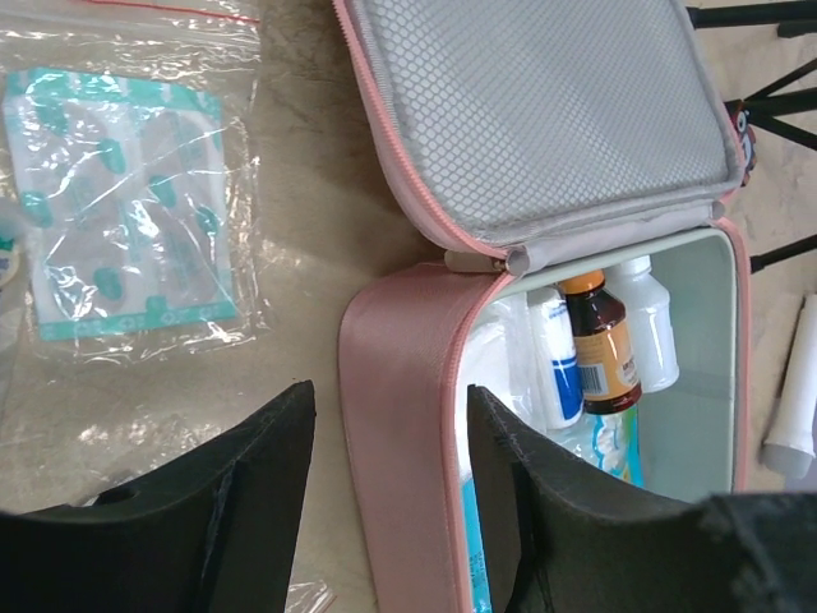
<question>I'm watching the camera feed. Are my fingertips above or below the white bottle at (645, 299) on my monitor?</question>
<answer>Below.</answer>
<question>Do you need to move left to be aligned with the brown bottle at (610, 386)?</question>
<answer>No.</answer>
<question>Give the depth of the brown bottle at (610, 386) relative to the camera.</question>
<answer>30.1cm.</answer>
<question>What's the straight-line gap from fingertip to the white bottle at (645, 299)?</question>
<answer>22.2cm.</answer>
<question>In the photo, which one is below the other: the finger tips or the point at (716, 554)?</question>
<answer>The point at (716, 554).</answer>
